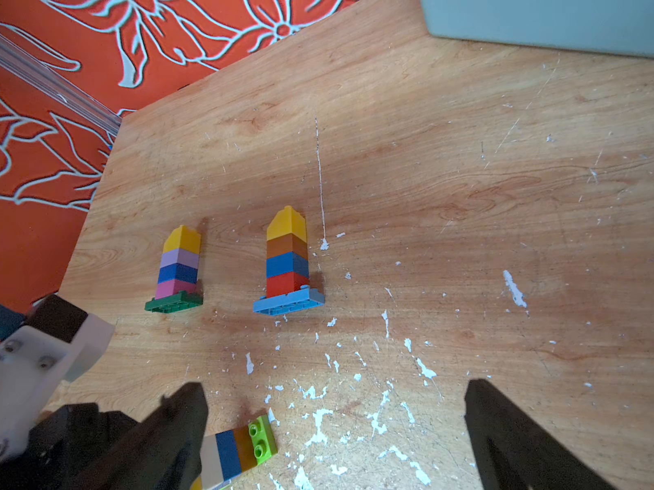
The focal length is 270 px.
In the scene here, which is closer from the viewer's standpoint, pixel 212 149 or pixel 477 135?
pixel 477 135

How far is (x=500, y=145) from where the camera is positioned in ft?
0.82

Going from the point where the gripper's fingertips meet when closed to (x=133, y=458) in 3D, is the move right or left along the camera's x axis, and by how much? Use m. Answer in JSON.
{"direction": "left", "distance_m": 0.049}

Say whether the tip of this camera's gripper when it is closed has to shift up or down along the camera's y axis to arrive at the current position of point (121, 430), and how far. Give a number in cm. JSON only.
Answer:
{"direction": "down", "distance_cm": 4.6}

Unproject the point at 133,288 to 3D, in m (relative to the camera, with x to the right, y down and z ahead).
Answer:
(-0.299, 0.063, 0.436)

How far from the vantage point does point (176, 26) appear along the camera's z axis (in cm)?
50.4

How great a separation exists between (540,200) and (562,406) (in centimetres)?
14.2

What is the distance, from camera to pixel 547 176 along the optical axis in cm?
22.4

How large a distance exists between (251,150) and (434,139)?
0.27 meters

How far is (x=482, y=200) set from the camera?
0.793ft

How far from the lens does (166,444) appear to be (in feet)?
0.26

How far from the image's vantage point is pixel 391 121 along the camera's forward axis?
0.32 m

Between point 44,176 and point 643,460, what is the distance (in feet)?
3.07

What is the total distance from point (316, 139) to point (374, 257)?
0.18m

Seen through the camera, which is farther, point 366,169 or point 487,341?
point 366,169

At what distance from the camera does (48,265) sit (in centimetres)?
58.7

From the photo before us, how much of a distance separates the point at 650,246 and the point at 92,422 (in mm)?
348

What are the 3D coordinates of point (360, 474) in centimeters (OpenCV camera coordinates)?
(2.7, 16.8, 21.9)

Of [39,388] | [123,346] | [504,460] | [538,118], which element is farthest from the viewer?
[123,346]

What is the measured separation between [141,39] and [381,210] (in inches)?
23.19

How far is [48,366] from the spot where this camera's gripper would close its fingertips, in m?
0.16

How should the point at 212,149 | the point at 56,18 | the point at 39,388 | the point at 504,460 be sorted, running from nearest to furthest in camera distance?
the point at 504,460 < the point at 39,388 < the point at 212,149 < the point at 56,18

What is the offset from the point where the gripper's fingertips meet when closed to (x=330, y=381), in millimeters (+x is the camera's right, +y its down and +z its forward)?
(1, 67, 156)

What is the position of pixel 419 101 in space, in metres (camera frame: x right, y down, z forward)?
(0.106, -0.153, 0.307)

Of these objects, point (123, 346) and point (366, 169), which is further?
point (123, 346)

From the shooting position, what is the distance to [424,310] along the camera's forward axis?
0.23 metres

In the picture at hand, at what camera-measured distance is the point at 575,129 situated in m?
0.23
